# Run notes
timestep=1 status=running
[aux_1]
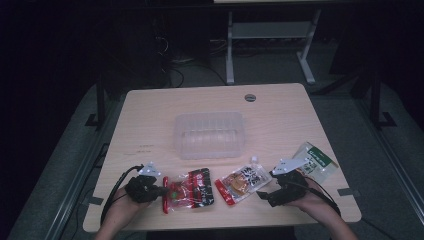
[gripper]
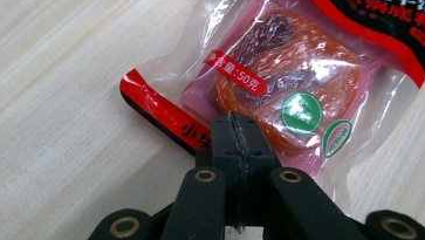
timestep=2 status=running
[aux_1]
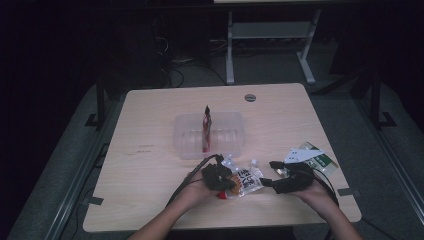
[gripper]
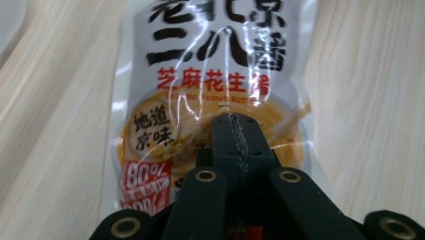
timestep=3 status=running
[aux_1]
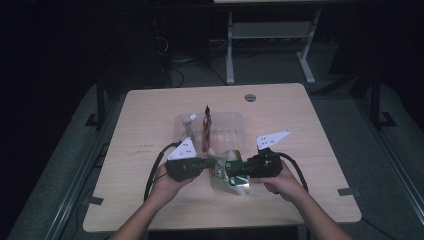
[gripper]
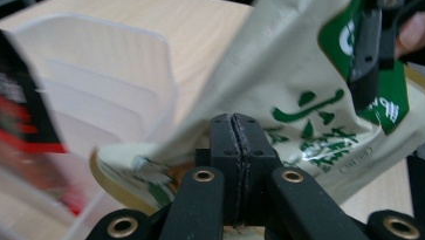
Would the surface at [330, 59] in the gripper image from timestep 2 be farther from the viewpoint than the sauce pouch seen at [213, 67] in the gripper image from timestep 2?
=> yep
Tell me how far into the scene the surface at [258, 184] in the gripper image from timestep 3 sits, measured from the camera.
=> It's roughly 0.077 m from the lens.
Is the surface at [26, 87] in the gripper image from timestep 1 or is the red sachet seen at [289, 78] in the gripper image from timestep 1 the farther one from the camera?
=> the surface at [26, 87] in the gripper image from timestep 1
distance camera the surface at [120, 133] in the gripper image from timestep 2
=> That's 0.108 m.
